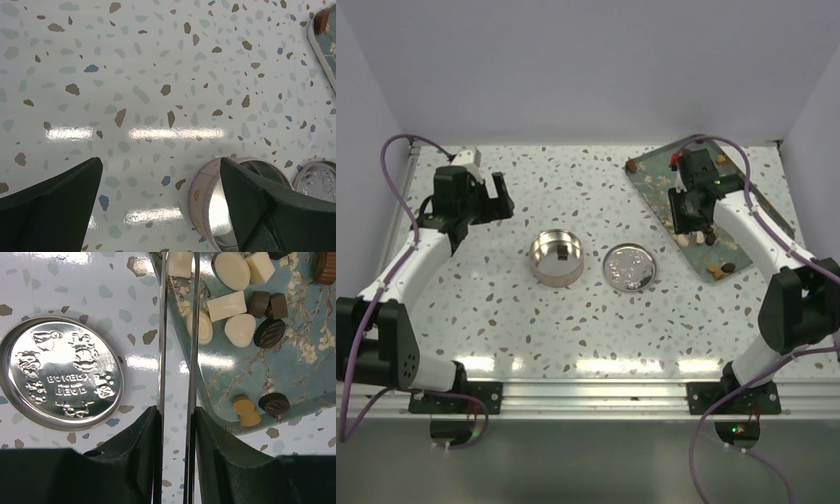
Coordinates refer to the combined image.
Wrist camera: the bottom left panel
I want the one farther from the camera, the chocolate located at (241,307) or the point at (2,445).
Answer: The point at (2,445).
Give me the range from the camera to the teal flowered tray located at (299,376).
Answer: 264 millimetres.
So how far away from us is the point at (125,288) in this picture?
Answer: 233 millimetres.
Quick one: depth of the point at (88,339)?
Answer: 250 millimetres.
